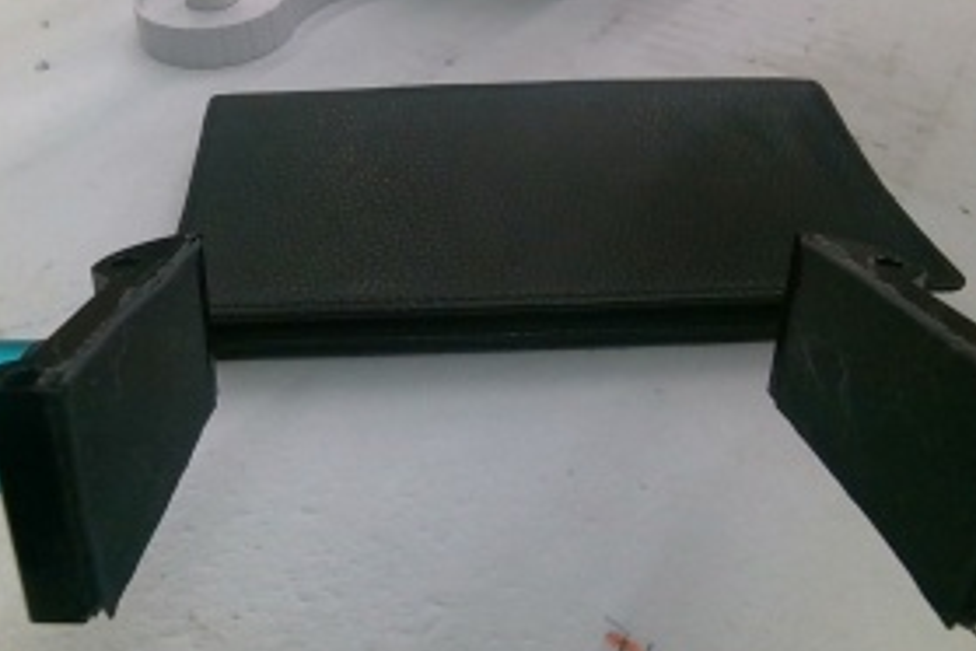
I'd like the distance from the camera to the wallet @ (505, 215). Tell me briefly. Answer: 19.6 cm, roughly.
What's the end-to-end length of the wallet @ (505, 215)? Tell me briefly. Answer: Around 18.8 cm, longest side.
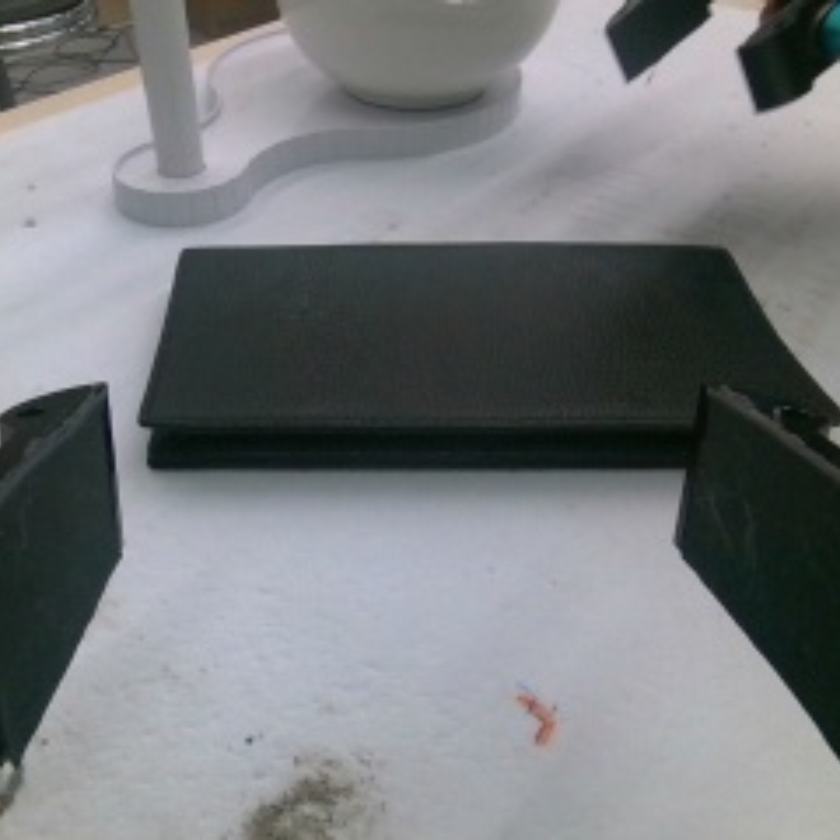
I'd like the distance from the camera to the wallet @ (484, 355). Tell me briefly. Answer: 22.3 cm, roughly.
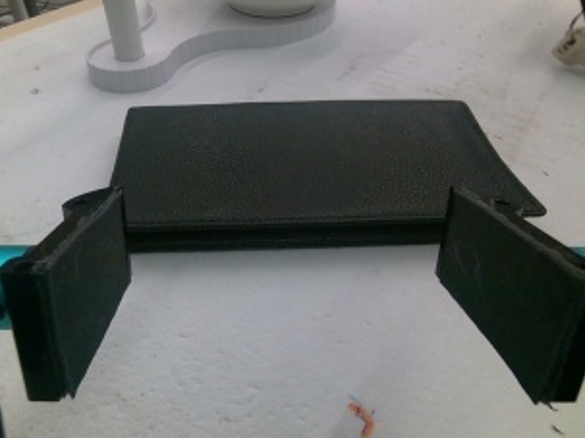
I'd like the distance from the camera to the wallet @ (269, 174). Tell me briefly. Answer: 19.4 cm, roughly.
